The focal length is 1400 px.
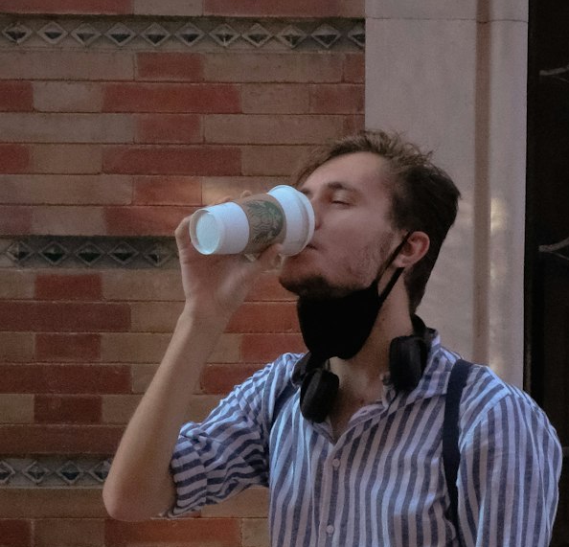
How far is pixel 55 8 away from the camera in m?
4.37

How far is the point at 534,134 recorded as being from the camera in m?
4.73

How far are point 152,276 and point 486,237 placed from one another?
1043mm

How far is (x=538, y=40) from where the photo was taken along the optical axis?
186 inches

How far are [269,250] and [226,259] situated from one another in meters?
0.09

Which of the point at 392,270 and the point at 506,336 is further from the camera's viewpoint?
the point at 506,336

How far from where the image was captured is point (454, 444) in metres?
2.15

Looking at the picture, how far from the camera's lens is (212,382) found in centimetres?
435

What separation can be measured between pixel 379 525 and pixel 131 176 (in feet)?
7.83

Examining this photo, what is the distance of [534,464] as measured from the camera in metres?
2.11

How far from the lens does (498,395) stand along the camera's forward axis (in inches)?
85.9

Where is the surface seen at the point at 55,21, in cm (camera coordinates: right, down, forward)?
(-70, -77, 439)

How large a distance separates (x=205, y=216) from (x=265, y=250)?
0.13m

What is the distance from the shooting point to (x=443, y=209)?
2.42m

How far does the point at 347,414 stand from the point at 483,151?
219 cm

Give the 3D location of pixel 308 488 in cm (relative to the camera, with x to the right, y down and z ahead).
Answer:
(4, 35, 228)

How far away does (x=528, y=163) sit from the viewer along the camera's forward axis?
4.69 metres

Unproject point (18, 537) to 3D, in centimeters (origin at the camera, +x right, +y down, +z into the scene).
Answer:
(-83, 82, 435)

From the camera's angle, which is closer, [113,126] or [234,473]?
[234,473]

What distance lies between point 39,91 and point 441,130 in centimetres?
124
